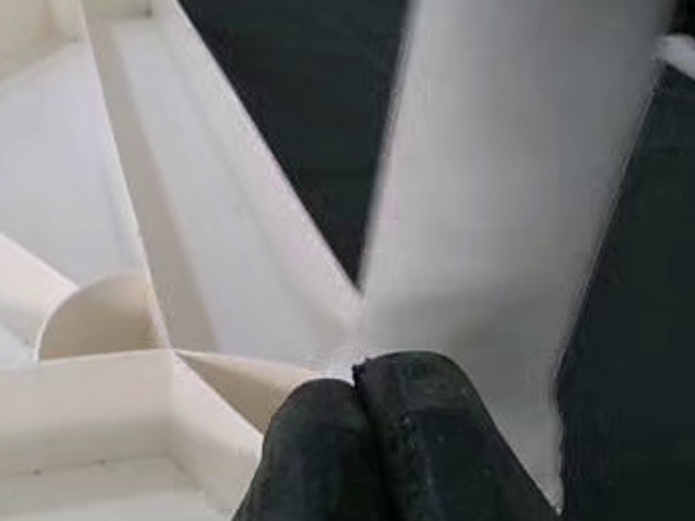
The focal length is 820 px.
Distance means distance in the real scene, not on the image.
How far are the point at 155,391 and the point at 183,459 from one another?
0.050 feet

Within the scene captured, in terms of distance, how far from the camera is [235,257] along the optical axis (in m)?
0.25

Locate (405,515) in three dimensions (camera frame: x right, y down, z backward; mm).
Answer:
(5, 21, -66)

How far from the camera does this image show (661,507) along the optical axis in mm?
216

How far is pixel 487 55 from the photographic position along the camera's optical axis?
0.12 m

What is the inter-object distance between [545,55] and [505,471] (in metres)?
0.07

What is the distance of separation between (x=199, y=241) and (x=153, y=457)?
0.325 ft

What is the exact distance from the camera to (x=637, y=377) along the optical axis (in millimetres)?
265

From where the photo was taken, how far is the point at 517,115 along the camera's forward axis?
120 millimetres

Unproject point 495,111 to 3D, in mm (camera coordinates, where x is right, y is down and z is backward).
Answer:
(21, -21, -120)

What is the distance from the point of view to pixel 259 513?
0.222ft

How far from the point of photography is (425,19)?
4.82 inches

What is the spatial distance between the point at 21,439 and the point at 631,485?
0.16 meters

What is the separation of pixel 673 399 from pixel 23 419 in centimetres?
19.3

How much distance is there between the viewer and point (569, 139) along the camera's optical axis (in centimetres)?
12.2

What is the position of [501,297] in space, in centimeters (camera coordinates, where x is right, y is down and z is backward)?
(2.5, 0.6, -13.4)

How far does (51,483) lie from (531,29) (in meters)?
0.12

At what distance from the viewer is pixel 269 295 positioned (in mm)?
231
